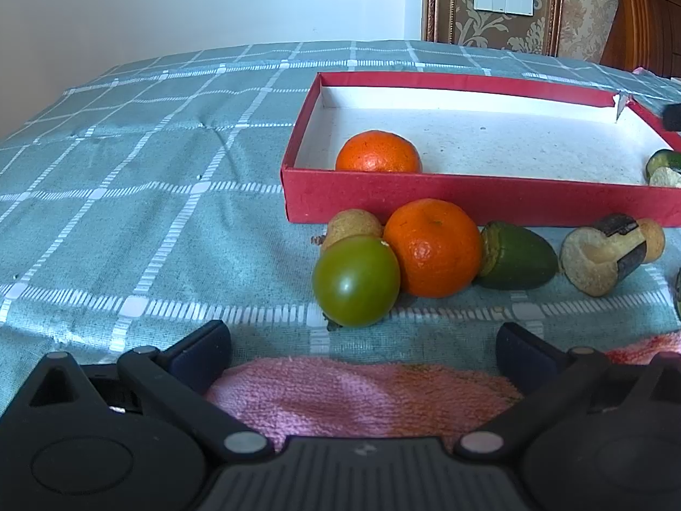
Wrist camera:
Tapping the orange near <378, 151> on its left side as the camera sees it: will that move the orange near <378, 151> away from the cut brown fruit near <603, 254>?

no

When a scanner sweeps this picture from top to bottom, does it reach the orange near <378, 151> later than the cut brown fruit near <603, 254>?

no

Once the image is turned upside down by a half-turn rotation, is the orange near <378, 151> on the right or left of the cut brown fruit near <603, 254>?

right

